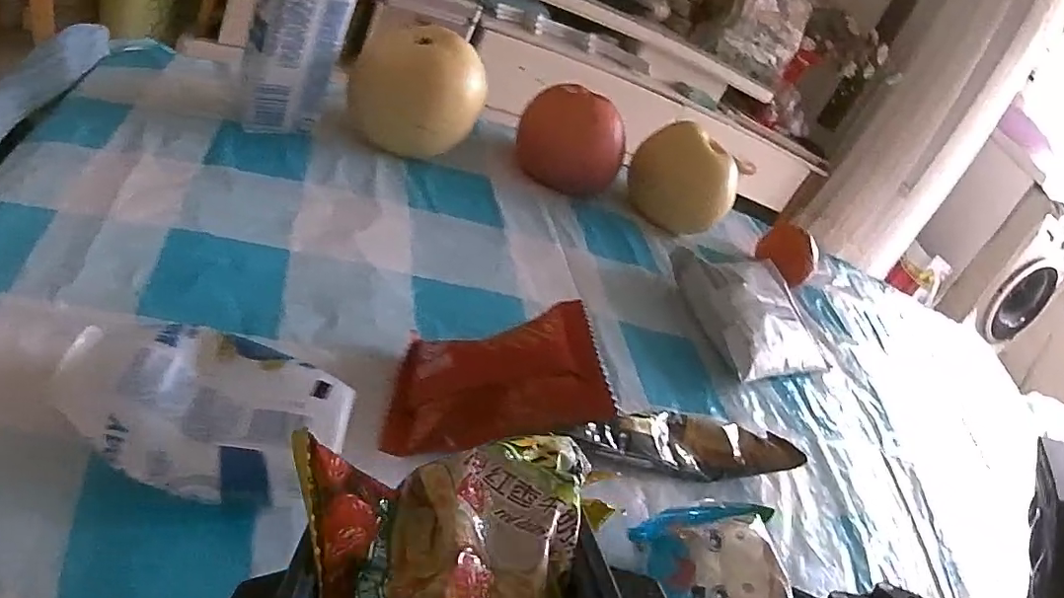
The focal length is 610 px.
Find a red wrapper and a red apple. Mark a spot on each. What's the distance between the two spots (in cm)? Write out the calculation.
Red wrapper: at (497, 378), depth ~ 20.2 cm
Red apple: at (570, 137), depth ~ 35.4 cm
Offset in the image plane ~ 16.0 cm
Depth offset = 35.4 - 20.2 = 15.2 cm
Total distance = sqrt(offset in the image plane**2 + depth offset**2) = sqrt(16.0**2 + 15.2**2) = 22.1 cm
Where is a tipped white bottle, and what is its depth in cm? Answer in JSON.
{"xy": [200, 419], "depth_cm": 16.0}
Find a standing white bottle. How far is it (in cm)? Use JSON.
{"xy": [298, 24], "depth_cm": 26.8}
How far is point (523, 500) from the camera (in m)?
0.113
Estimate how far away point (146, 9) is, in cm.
105.0
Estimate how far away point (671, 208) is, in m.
0.388
